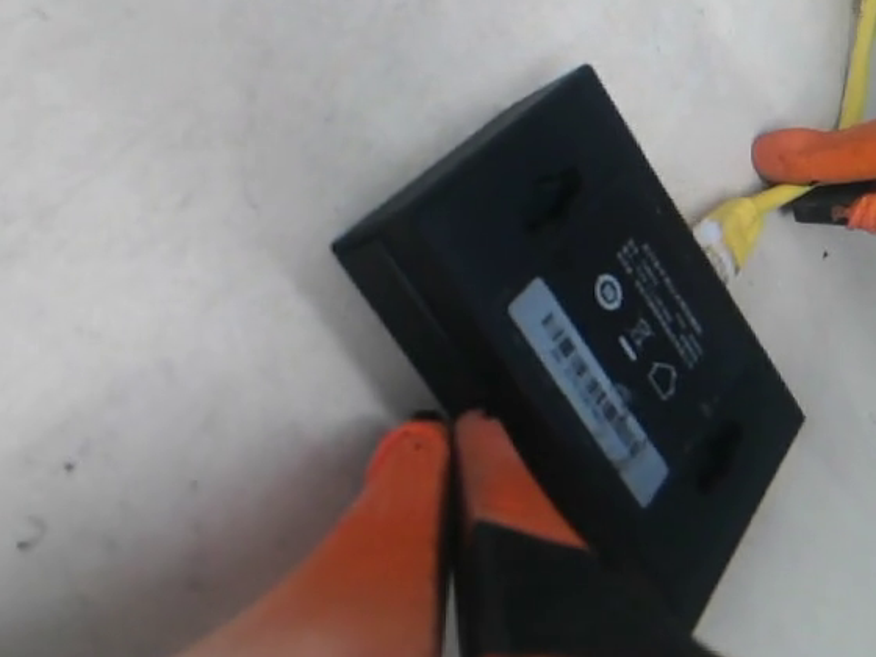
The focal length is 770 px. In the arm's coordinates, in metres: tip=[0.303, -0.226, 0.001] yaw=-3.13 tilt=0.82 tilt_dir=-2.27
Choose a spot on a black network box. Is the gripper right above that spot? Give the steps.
Black network box: at (578, 315)
Where the gripper would land: (459, 467)
Offset right in the image ~ 0.007 m
Offset up in the image ~ 0.022 m
Image right, in the arm's axes = (cos(yaw), sin(yaw)) = (cos(-3.13), sin(-3.13)) = (-1.000, -0.012)
Image up, in the arm's axes = (-sin(yaw), cos(yaw)) = (0.012, -1.000)
Move = offset right * image right + offset up * image up = 0.007 * (-1.000, -0.012) + 0.022 * (0.012, -1.000) = (-0.007, -0.022) m
New position = tip + move = (0.303, -0.226) + (-0.007, -0.022) = (0.296, -0.248) m
Length of the move = sqrt((-0.007)**2 + (-0.022)**2) = 0.023 m
Lined up (within 0.02 m)? 0.023 >= 0.02, so no
